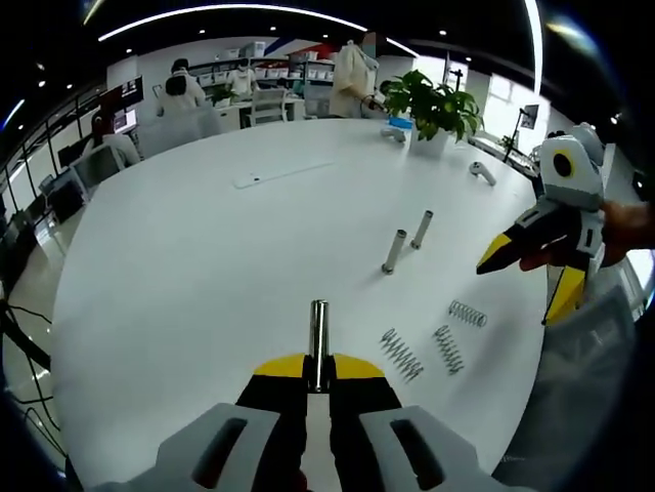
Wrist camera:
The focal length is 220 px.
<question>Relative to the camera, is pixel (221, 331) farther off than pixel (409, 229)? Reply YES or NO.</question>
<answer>NO.</answer>
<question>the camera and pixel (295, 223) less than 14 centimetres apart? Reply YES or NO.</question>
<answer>NO.</answer>
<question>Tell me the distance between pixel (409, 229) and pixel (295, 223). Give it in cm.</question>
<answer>18.0 centimetres.</answer>
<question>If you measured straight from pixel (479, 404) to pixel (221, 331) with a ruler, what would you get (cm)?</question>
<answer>26.9 centimetres.</answer>
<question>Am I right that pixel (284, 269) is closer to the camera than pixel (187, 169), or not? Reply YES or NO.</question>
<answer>YES.</answer>
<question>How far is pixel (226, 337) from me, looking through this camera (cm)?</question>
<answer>18.1 centimetres.</answer>
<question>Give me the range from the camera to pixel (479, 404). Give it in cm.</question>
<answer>13.2 centimetres.</answer>
